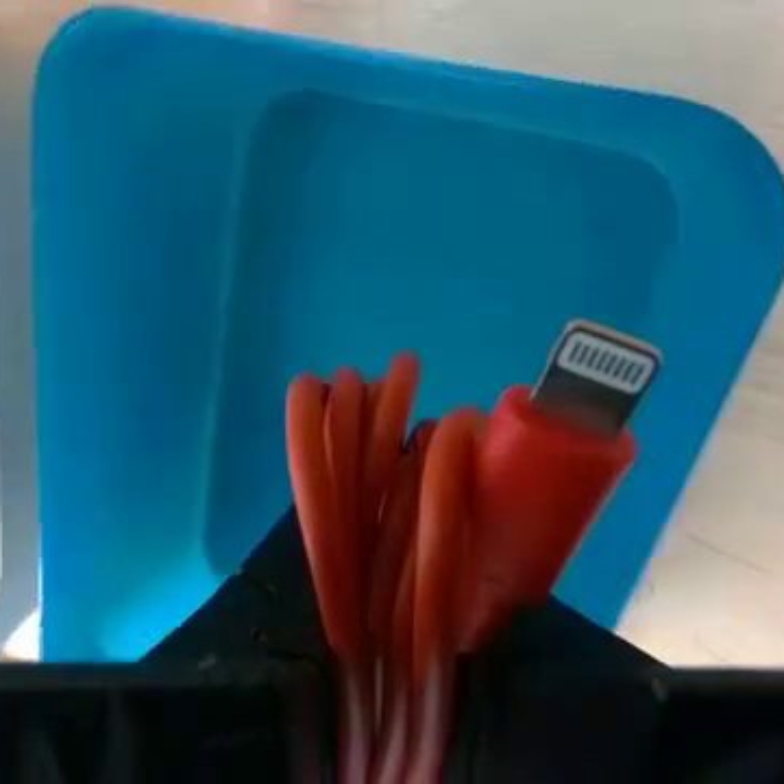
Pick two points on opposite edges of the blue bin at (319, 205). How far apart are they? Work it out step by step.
Real size: about 15.9 cm
Edge pixels: (35, 334), (754, 334)
Apparent size = 754 - 35 = 719 px
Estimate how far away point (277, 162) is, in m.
0.193
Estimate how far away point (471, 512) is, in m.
0.074
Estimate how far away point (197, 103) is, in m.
0.172
